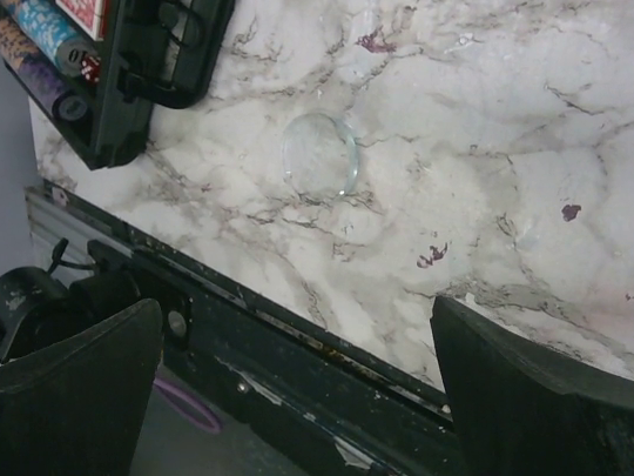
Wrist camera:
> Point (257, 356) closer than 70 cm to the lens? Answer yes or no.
Yes
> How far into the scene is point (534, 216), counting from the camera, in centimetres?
I'd estimate 24.5 cm.
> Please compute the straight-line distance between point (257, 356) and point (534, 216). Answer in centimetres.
Somewhere around 27.7 cm.
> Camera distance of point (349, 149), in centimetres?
About 30.4 cm.
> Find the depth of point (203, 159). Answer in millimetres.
I'd say 406 mm.
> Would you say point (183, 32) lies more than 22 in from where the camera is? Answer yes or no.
No
